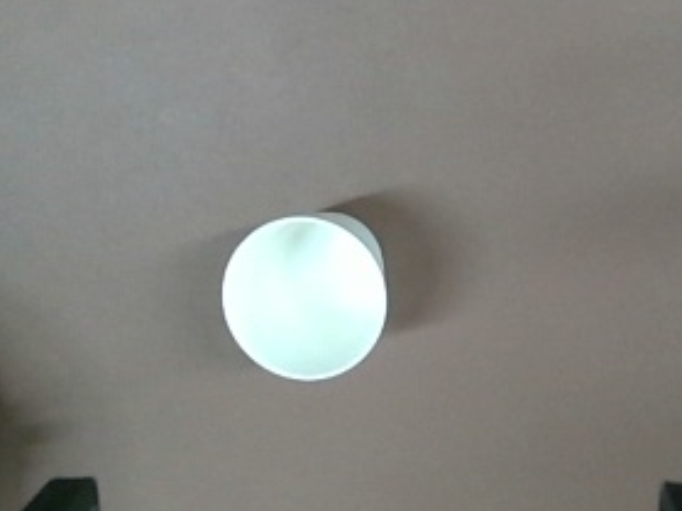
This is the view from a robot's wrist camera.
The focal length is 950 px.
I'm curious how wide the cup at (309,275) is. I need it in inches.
3.0 inches
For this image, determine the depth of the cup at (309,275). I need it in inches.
17.9 inches
